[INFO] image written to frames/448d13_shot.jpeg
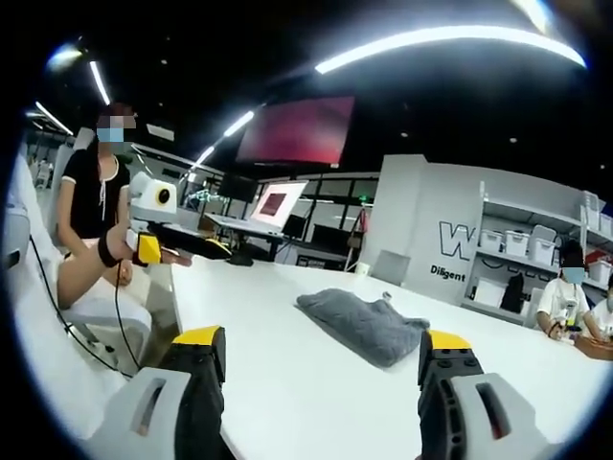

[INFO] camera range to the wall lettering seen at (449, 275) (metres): 2.29
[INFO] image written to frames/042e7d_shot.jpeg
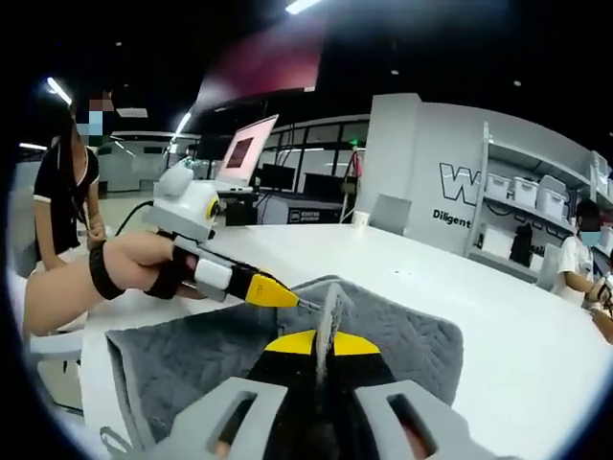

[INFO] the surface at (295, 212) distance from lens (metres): 2.33
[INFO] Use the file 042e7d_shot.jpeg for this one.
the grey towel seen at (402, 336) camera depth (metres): 0.21
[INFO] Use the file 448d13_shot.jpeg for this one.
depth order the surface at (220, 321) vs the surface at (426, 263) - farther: surface at (426, 263)
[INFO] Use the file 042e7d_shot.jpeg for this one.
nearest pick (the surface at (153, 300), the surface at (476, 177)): surface at (153, 300)
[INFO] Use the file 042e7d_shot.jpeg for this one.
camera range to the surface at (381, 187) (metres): 2.55
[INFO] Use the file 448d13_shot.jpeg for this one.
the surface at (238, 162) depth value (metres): 0.95
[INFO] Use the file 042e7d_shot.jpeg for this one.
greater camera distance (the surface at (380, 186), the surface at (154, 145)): surface at (154, 145)
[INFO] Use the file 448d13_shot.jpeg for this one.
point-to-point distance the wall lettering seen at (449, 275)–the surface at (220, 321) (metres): 2.84
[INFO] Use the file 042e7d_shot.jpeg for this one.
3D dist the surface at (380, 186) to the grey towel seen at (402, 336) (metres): 2.59
